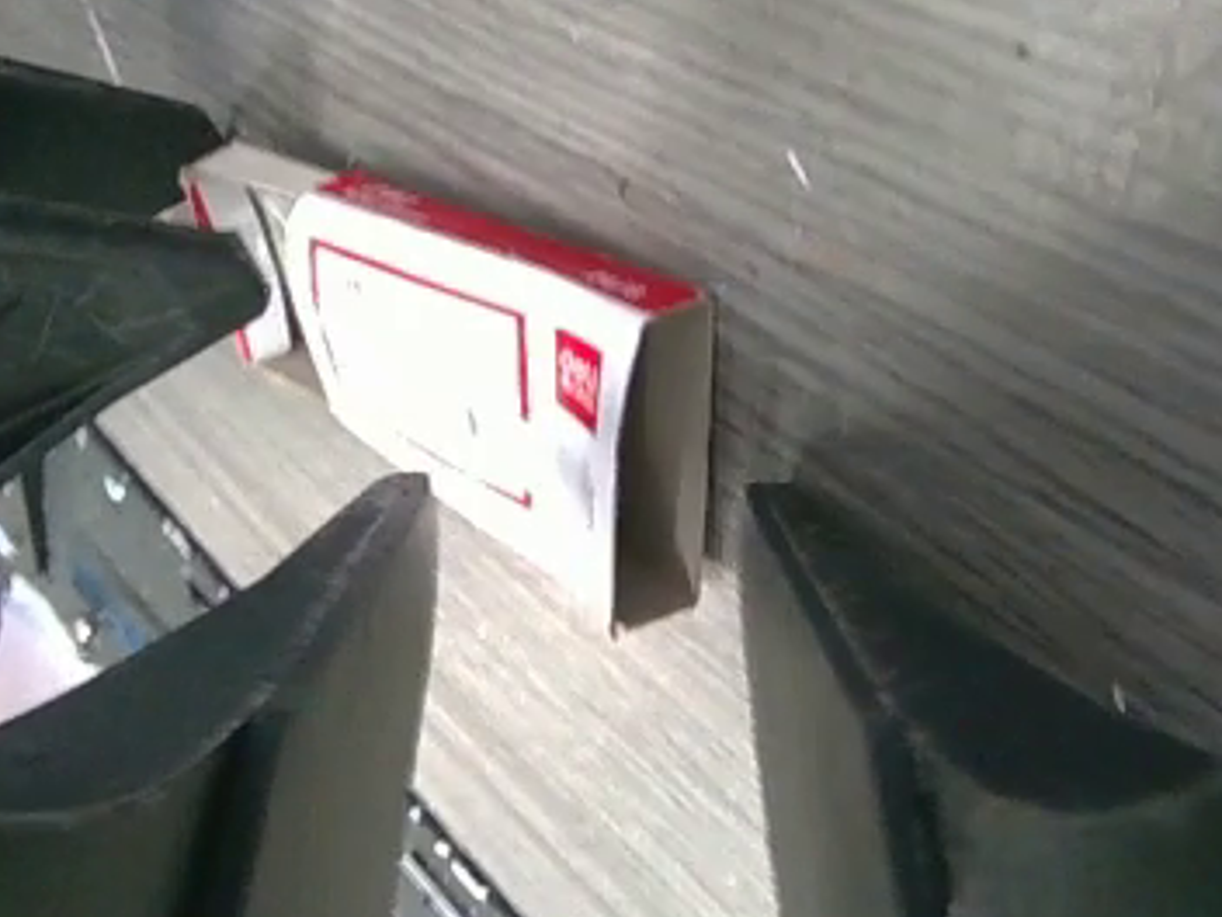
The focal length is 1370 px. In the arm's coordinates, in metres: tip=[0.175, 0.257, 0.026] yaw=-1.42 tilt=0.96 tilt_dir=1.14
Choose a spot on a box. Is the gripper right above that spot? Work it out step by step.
Box: at (522, 366)
Where the gripper would land: (608, 499)
Gap right in the image ≈ -0.015 m
Gap up in the image ≈ 0.011 m
Image right, in the arm's axes = (cos(yaw), sin(yaw)) = (cos(-1.42), sin(-1.42)) = (0.150, -0.989)
Image up, in the arm's axes = (-sin(yaw), cos(yaw)) = (0.989, 0.150)
Move = gap right × image right + gap up × image up = -0.015 × (0.150, -0.989) + 0.011 × (0.989, 0.150) = (0.009, 0.016) m
Target = tip + move = (0.175, 0.257) + (0.009, 0.016) = (0.184, 0.273) m
Length of the move = √(0.009² + 0.016²) = 0.018 m
Lined up (within 0.02 m)? 0.018 < 0.02, so yes
